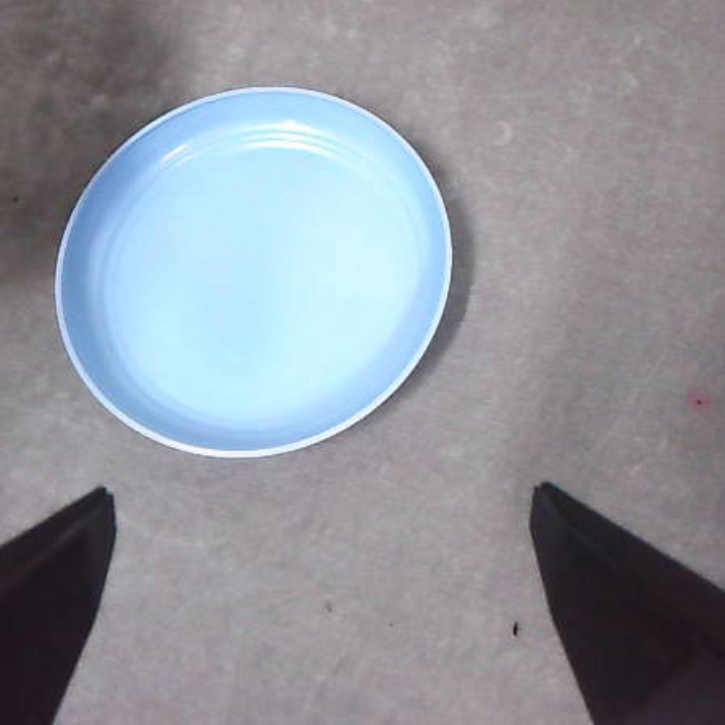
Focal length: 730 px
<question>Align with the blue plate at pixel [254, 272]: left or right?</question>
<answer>left</answer>
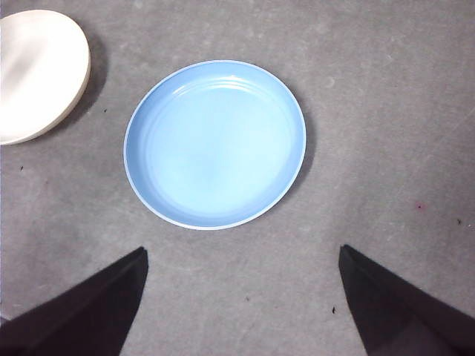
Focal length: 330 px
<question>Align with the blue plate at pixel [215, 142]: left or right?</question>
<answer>left</answer>
